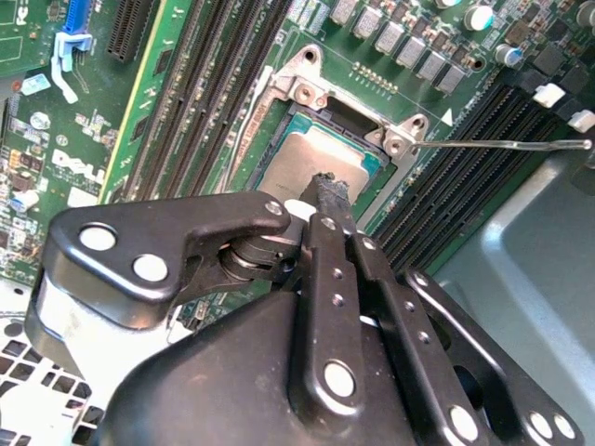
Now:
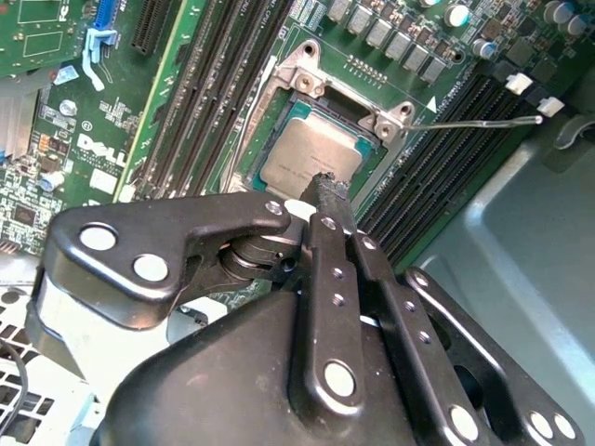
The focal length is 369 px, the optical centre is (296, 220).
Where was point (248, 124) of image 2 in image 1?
[242, 139]
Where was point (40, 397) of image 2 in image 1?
[15, 434]
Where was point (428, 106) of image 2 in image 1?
[443, 119]
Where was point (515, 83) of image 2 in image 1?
[545, 94]
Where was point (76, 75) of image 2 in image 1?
[48, 85]
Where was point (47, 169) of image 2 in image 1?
[20, 188]
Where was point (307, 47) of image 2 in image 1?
[307, 53]
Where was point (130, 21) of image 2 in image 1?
[107, 24]
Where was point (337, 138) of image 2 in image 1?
[342, 155]
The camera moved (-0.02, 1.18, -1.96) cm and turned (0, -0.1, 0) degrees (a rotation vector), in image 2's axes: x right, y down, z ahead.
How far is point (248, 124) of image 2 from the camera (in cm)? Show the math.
Match in image 1: (242, 139)
Lens distortion: small
With the camera's turn undone = (242, 139) rotated by (0, 0.1, 0) degrees = (243, 139)
Disparity in y = 139 - 124 = 15 px
Pixels from centre = 139 - 220 = -81 px
Depth = (focal length × move down - pixels from centre × move ahead) / disparity = (369 × 1.18 - (-81) × (-1.96)) / 15 = (435.42 - 158.76) / 15 = 276.66 / 15 = 18.4 cm
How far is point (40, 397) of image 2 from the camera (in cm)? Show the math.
Match in image 1: (15, 434)
Lens distortion: small
With the camera's turn undone = (15, 434) rotated by (0, 0.1, 0) degrees = (16, 434)
Disparity in y = 434 - 397 = 37 px
Pixels from centre = 434 - 220 = 214 px
Depth = (focal length × move down - pixels from centre × move ahead) / disparity = (369 × 1.18 - 214 × (-1.96)) / 37 = (435.42 - (-419.44)) / 37 = 854.86 / 37 = 23.1 cm
